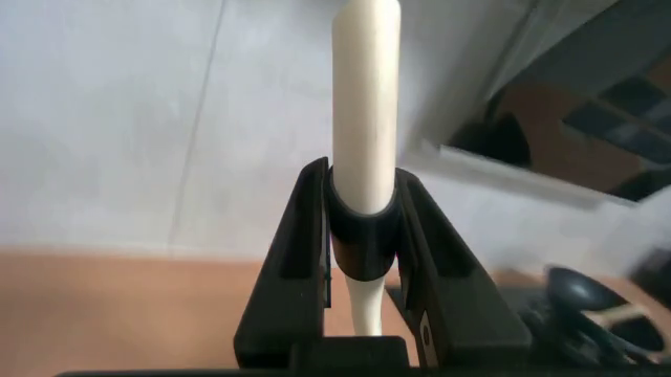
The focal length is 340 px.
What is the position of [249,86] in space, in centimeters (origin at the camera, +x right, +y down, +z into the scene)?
(-15.0, -17.8, 57.7)

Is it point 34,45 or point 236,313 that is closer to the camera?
point 34,45

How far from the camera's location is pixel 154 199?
63.1cm

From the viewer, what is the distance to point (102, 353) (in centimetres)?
46.8

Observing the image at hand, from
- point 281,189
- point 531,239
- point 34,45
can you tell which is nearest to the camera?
point 34,45

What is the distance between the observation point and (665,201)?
1150 millimetres

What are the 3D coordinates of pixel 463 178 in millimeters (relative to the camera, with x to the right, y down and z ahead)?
(281, -26, 745)

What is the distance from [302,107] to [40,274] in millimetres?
514

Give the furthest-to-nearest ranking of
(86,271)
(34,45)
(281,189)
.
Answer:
1. (281,189)
2. (86,271)
3. (34,45)

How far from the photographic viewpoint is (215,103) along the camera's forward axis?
22.52 inches

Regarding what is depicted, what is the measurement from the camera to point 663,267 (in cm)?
136.2

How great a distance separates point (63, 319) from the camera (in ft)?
1.590

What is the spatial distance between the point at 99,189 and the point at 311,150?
391 mm

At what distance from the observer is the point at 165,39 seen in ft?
1.619

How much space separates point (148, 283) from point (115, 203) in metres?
0.158

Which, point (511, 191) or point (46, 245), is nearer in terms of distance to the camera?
point (46, 245)

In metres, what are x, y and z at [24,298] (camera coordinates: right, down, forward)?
(-0.462, 0.162, 0.487)

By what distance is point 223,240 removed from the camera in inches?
29.39

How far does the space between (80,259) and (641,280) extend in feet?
6.304

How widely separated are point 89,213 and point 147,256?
0.416 feet

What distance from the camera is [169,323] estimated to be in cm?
55.0

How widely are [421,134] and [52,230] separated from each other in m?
0.732

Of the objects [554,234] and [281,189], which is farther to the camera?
[554,234]
